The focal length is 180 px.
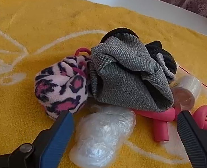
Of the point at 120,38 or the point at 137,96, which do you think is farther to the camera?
the point at 120,38

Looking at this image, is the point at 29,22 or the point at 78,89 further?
the point at 29,22

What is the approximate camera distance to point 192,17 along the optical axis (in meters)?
0.467

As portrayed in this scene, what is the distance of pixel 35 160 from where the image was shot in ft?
0.244

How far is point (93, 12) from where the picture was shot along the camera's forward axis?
302mm

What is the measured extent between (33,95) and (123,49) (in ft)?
0.350

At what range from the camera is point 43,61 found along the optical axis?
207 mm

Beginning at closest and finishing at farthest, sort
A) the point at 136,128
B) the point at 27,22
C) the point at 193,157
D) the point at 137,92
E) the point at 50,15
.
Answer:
the point at 193,157
the point at 137,92
the point at 136,128
the point at 27,22
the point at 50,15

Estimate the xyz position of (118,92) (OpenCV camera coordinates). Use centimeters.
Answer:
(1.3, 0.7, 14.7)

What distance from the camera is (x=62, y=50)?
0.228 m

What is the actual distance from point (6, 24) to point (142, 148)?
249 mm

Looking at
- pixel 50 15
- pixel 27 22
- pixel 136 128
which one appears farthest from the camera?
pixel 50 15

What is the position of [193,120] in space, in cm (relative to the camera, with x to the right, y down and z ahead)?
(5.4, 2.3, 9.4)

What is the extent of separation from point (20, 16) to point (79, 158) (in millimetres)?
232

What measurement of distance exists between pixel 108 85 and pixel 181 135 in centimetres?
7.2

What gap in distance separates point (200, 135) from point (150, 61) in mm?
74

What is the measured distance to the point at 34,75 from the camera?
0.191 metres

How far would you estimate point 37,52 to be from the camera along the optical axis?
0.699ft

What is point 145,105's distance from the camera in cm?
14.8

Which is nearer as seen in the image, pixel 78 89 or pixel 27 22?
pixel 78 89

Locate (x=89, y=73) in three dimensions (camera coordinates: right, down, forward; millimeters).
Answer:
(-13, -10, 162)

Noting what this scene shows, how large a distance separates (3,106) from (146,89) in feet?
0.463

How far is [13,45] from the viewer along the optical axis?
0.684 ft
